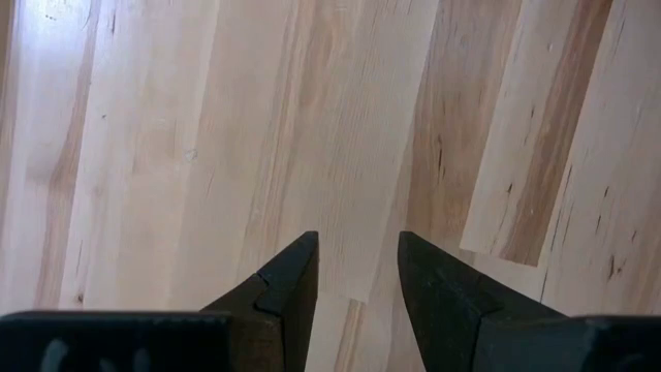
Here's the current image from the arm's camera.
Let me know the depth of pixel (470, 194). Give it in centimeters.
19.5 cm
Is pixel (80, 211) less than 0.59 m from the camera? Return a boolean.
true
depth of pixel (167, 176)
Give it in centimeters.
22.7 cm
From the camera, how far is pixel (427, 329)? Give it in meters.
0.083 m
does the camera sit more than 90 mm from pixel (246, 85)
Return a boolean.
true
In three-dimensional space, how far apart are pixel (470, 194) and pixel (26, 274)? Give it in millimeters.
324 mm
